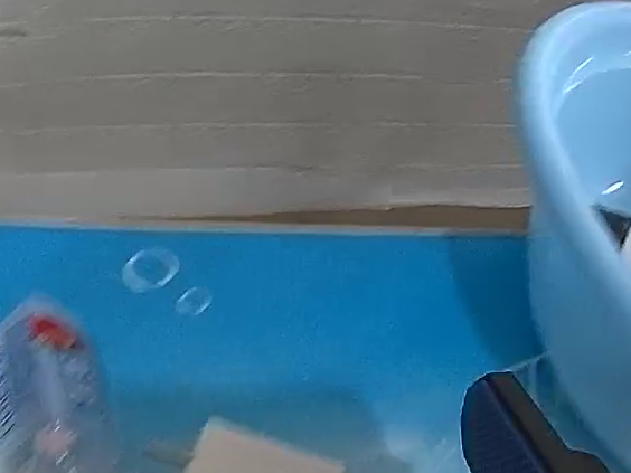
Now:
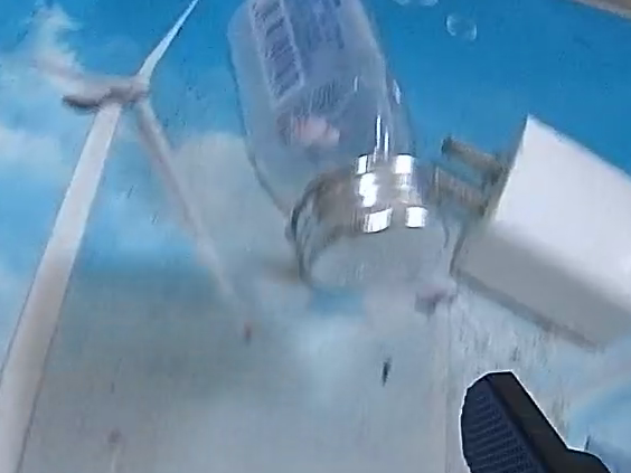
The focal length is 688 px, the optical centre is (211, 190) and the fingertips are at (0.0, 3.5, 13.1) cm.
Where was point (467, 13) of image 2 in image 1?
[202, 282]
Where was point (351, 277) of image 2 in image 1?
out of view
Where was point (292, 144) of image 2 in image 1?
out of view
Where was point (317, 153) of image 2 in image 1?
out of view
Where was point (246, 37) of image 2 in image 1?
out of view
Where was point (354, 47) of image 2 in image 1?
[45, 407]
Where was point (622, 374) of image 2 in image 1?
out of view
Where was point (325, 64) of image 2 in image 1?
[28, 419]
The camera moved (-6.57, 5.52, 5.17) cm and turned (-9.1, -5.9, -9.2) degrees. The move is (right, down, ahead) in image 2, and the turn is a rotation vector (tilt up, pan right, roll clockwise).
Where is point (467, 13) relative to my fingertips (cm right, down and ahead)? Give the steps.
Same point in image 1: (202, 282)
Lens distortion: too large to triangulate
Depth by eye ≈ 21.7 cm
Right of the camera ≈ 8.7 cm
Down from the camera ≈ -6.0 cm
Offset = (right, down, depth) − fingertips = (8.7, -6.0, 21.7) − (0.0, 3.5, 13.1) = (8.7, -9.5, 8.6) cm
Would closing now pinch that exact spot? no
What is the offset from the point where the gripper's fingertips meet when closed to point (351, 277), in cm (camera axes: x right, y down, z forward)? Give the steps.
Same point in image 1: out of view, so can't triangulate
Depth by eye ≈ 14.6 cm
Right of the camera = (x − centre x) × depth / focal length = (351 − 211) × 14.6 / 688 = 3.0 cm
Down from the camera = (y − centre y) × depth / focal length = (277 − 190) × 14.6 / 688 = 1.8 cm
Offset = (right, down, depth) − fingertips = (3.0, 1.8, 14.6) − (0.0, 3.5, 13.1) = (3.0, -1.7, 1.5) cm
Would closing now pinch that exact spot? no
